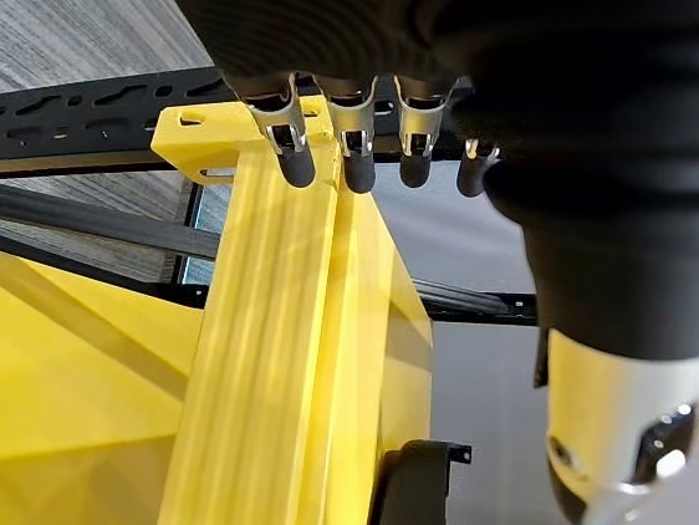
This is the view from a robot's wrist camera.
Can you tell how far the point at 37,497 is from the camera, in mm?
Approximately 396mm.
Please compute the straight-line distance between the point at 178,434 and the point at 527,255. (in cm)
Roughly 15.3cm in a straight line.
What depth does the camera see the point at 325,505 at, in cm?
It's roughly 14.3cm from the lens.
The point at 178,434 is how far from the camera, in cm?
Roughly 15.7cm.
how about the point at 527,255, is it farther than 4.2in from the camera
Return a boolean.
False
